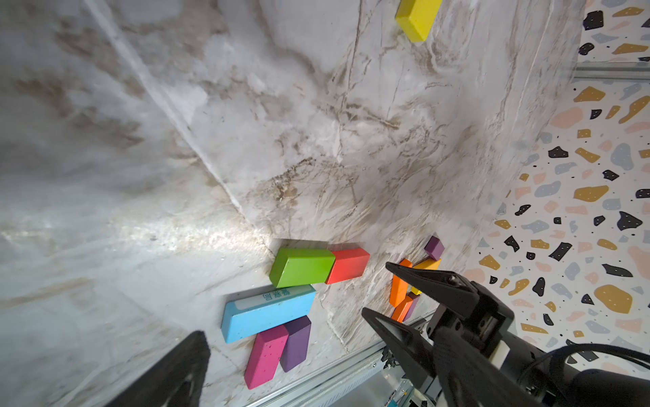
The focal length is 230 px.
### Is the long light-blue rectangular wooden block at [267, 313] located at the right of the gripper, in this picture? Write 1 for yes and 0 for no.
0

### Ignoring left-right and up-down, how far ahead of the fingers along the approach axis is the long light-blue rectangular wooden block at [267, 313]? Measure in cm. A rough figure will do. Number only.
8

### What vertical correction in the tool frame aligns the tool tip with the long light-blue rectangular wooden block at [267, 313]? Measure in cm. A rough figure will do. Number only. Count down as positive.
7

